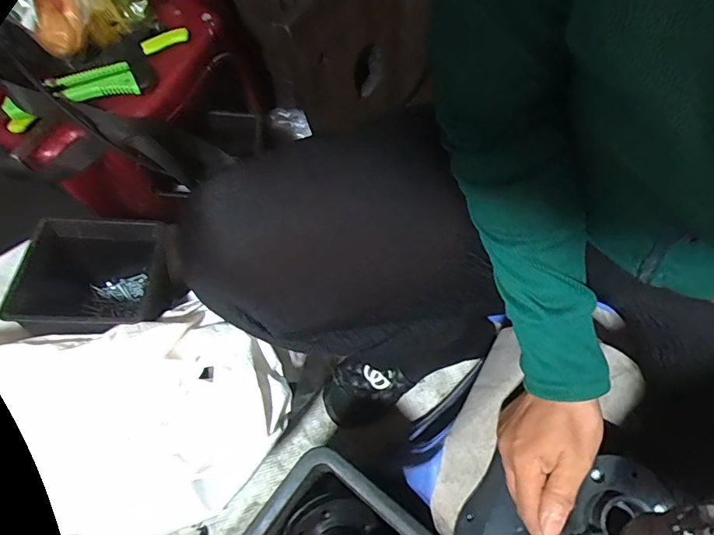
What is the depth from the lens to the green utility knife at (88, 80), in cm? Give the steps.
Edges: (47, 87), (134, 76)
Actual size across the view ≈ 9.2 cm
Size in pixels = √((134 - 47)² + (87 - 76)²) = 88 px
Focal length ≈ 480 px
Distance = focal length · actual size / size in pixels = 480 · 9.2 / 88 = 50.2 cm
